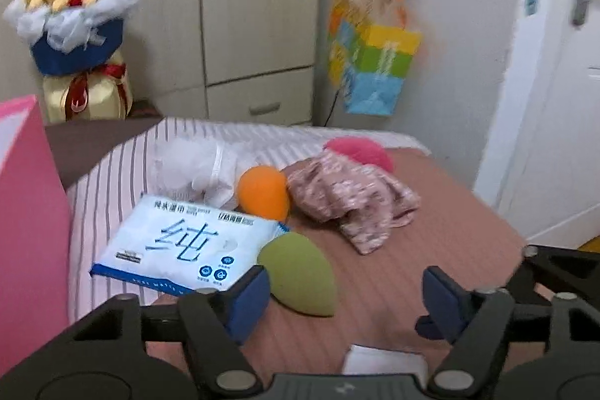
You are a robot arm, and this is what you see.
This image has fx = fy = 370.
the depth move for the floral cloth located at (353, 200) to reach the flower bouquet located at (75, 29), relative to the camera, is farther
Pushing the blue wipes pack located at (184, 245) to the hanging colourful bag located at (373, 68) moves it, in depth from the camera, farther
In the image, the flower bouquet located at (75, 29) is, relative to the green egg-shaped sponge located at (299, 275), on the left.
